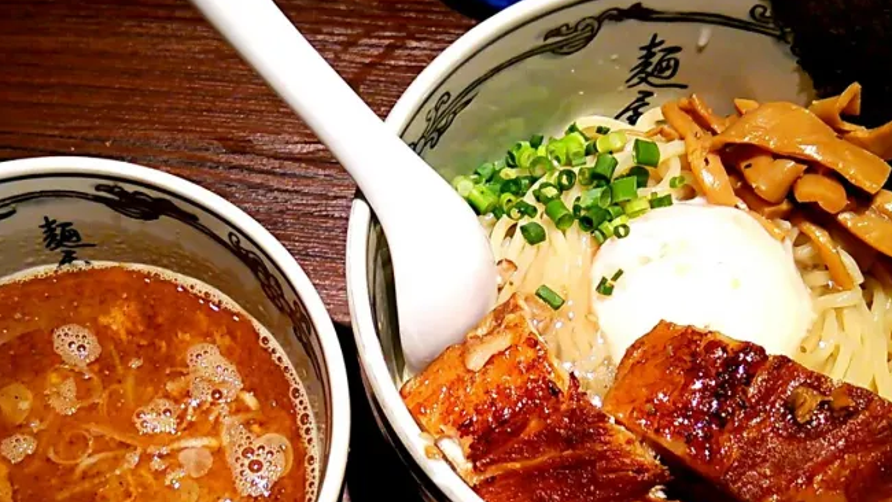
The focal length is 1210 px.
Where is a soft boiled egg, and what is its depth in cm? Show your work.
Location: (701, 280)
Edges: (592, 266), (808, 294)
Apparent size = sqrt((808 - 592)**2 + (294 - 266)**2) = 218 px
True size ~ 5.8 cm
Depth = focal length * true size / apparent size = 1210 * 5.8 / 218 = 32.2 cm
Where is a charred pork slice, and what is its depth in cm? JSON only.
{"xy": [795, 443], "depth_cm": 27.8}
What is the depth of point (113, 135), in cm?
38.6
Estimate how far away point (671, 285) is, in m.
0.316
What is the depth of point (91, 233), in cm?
30.6
